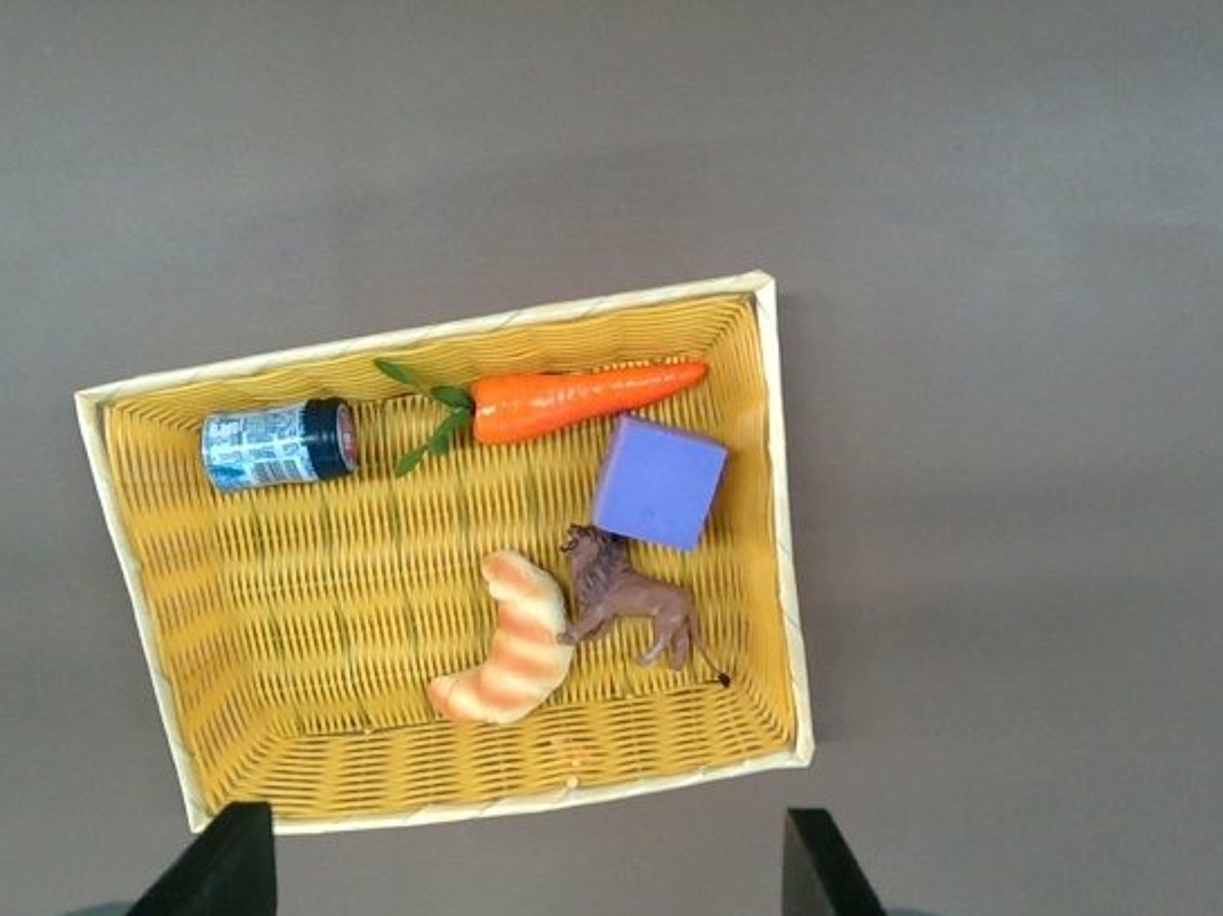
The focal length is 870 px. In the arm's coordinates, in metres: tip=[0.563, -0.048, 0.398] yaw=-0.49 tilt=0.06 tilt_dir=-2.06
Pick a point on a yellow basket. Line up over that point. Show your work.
Yellow basket: pixel (304, 609)
Going straight down, the gripper lands at: (572, 493)
Gap right in the image ≈ -0.176 m
Gap up in the image ≈ -0.074 m
Image right, in the arm's axes = (cos(yaw), sin(yaw)) = (cos(-0.49), sin(-0.49)) = (0.882, -0.471)
Image up, in the arm's axes = (-sin(yaw), cos(yaw)) = (0.471, 0.882)
Move = gap right * image right + gap up * image up = -0.176 * (0.882, -0.471) + (-0.074) * (0.471, 0.882) = (-0.190, 0.018) m
New position = tip + move = (0.563, -0.048) + (-0.190, 0.018) = (0.373, -0.030) m
Distance to move = sqrt((-0.190)^2 + 0.018^2) = 0.191 m
Lined up before the move (within 0.02 m)? 0.191 >= 0.02, so no
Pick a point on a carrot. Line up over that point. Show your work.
Carrot: pixel (523, 405)
Going straight down, the gripper lands at: (572, 493)
Gap right in the image ≈ -0.026 m
Gap up in the image ≈ 0.059 m
Image right, in the arm's axes = (cos(yaw), sin(yaw)) = (cos(-0.49), sin(-0.49)) = (0.882, -0.471)
Image up, in the arm's axes = (-sin(yaw), cos(yaw)) = (0.471, 0.882)
Move = gap right * image right + gap up * image up = -0.026 * (0.882, -0.471) + 0.059 * (0.471, 0.882) = (0.005, 0.064) m
New position = tip + move = (0.563, -0.048) + (0.005, 0.064) = (0.568, 0.016) m
Distance to move = sqrt(0.005^2 + 0.064^2) = 0.064 m
Lined up before the move (within 0.02 m)? 0.064 >= 0.02, so no
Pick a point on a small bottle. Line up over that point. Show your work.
Small bottle: pixel (254, 450)
Going straight down, the gripper lands at: (572, 493)
Gap right in the image ≈ -0.179 m
Gap up in the image ≈ 0.036 m
Image right, in the arm's axes = (cos(yaw), sin(yaw)) = (cos(-0.49), sin(-0.49)) = (0.882, -0.471)
Image up, in the arm's axes = (-sin(yaw), cos(yaw)) = (0.471, 0.882)
Move = gap right * image right + gap up * image up = -0.179 * (0.882, -0.471) + 0.036 * (0.471, 0.882) = (-0.141, 0.116) m
New position = tip + move = (0.563, -0.048) + (-0.141, 0.116) = (0.422, 0.068) m
Distance to move = sqrt((-0.141)^2 + 0.116^2) = 0.183 m
Lined up before the move (within 0.02 m)? 0.183 >= 0.02, so no
